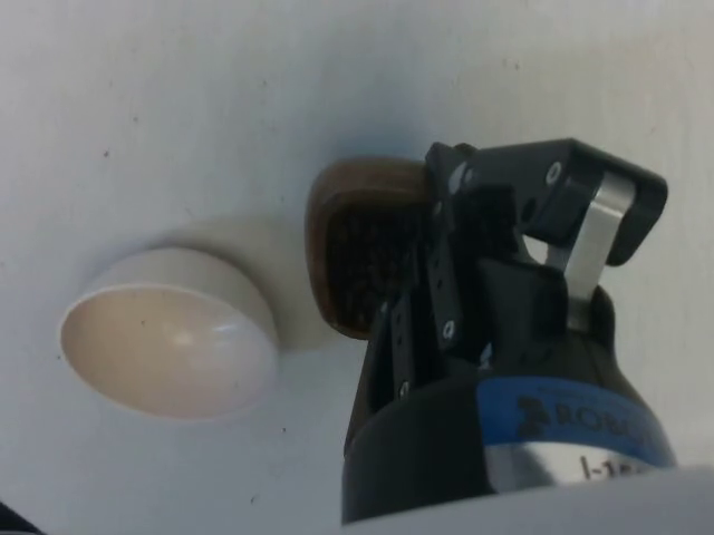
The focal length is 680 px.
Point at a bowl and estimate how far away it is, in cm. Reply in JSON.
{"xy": [170, 334], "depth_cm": 42.4}
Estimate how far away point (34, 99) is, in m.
0.324
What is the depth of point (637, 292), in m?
0.394
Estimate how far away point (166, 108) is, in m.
0.324
